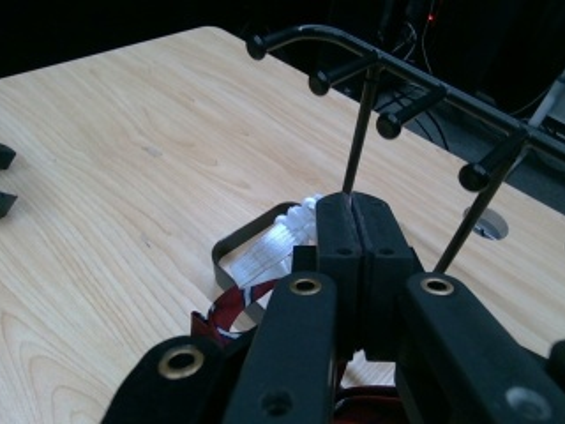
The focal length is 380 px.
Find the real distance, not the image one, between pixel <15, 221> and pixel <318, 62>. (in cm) About 139.8 cm
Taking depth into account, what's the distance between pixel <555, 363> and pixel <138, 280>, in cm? About 30.8 cm
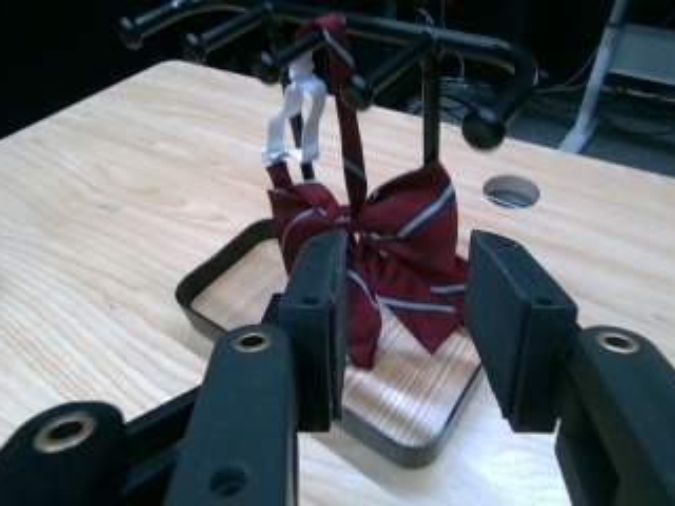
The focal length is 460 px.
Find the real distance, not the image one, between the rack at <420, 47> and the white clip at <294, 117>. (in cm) About 9.9 cm
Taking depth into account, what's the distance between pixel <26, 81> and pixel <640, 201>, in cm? About 115.2 cm
